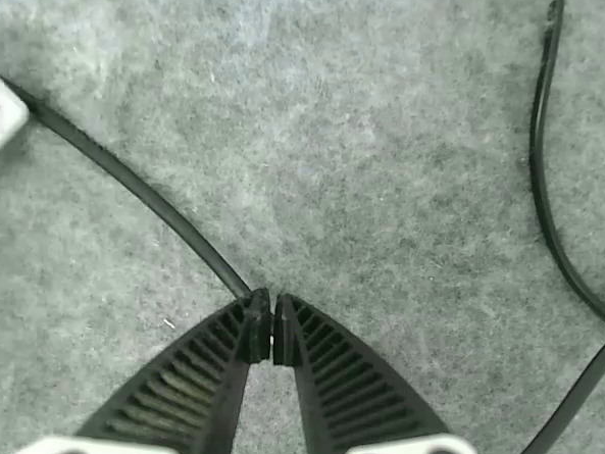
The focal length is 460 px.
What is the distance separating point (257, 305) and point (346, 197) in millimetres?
49

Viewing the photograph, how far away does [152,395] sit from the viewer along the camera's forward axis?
0.092 meters

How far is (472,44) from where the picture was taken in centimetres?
14.8

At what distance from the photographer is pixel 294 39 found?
147 mm

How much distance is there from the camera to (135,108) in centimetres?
14.7

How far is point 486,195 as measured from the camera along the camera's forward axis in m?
0.152

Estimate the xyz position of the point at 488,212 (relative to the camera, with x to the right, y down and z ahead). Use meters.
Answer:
(0.062, -0.005, 0.153)

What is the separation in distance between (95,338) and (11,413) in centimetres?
3.9

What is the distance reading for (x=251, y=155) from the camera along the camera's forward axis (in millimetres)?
149

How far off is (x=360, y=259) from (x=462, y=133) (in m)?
0.053

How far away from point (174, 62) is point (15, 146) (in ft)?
0.186

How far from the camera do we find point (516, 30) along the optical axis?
0.148 m

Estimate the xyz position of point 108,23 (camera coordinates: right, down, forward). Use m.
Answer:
(-0.060, -0.063, 0.145)

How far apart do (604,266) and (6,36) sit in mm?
208

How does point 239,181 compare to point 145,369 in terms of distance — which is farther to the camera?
point 239,181

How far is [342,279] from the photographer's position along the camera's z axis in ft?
0.503

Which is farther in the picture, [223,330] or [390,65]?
[390,65]

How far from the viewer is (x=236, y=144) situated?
149 millimetres

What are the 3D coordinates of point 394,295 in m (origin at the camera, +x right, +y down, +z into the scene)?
(0.031, 0.023, 0.154)

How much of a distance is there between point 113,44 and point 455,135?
0.368ft
